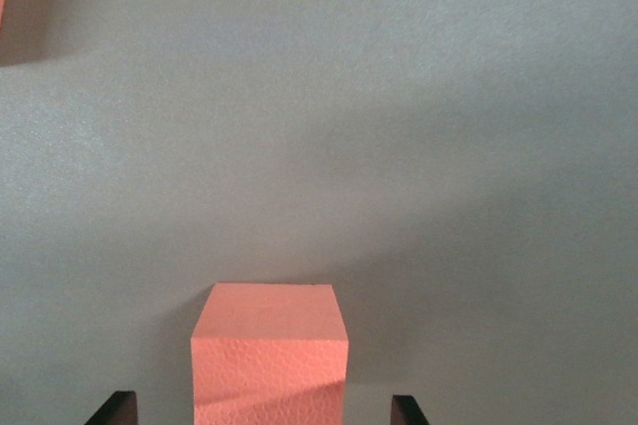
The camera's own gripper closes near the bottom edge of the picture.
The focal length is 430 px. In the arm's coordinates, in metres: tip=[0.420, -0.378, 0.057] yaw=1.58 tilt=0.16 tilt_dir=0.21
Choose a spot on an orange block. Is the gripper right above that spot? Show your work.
Orange block: at (270, 343)
Going straight down, the gripper lands at: (265, 408)
Gap right in the image ≈ 0.002 m
Gap up in the image ≈ 0.028 m
Image right, in the arm's axes = (cos(yaw), sin(yaw)) = (cos(1.58), sin(1.58)) = (-0.009, 1.000)
Image up, in the arm's axes = (-sin(yaw), cos(yaw)) = (-1.000, -0.009)
Move = gap right × image right + gap up × image up = 0.002 × (-0.009, 1.000) + 0.028 × (-1.000, -0.009) = (-0.028, 0.002) m
Target = tip + move = (0.420, -0.378) + (-0.028, 0.002) = (0.392, -0.376) m
Length of the move = √((-0.028)² + 0.002²) = 0.028 m
Lined up (within 0.02 m)? 0.028 ≥ 0.02, so no
